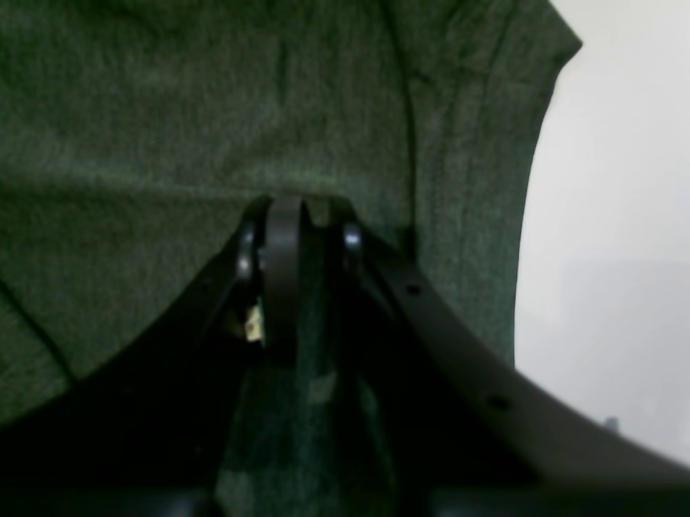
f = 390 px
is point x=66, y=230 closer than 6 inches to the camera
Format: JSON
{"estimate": true}
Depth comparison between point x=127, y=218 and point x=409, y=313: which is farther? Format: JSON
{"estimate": "point x=127, y=218"}
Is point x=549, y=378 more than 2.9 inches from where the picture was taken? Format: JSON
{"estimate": true}
